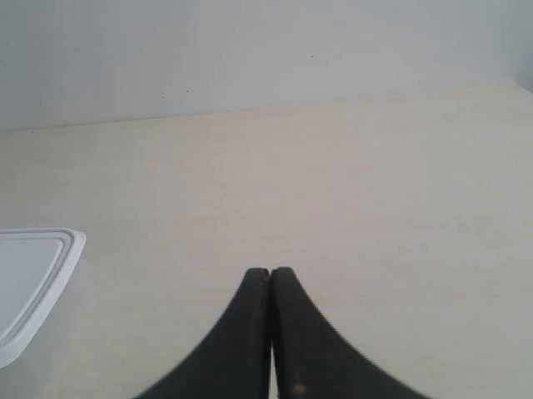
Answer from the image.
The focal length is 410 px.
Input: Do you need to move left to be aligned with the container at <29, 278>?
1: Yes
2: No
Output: 1
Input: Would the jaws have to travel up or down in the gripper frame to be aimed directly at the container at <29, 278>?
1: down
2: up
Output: 1
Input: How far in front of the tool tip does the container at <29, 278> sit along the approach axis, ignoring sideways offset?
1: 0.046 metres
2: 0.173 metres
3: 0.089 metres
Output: 2
